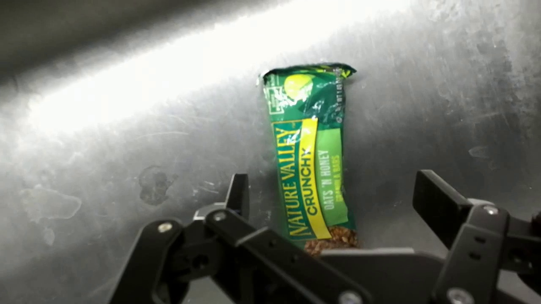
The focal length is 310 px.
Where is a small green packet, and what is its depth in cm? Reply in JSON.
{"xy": [303, 88], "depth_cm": 15.8}
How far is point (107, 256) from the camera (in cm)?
19.3
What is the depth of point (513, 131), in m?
0.178
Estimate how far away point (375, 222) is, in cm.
19.1
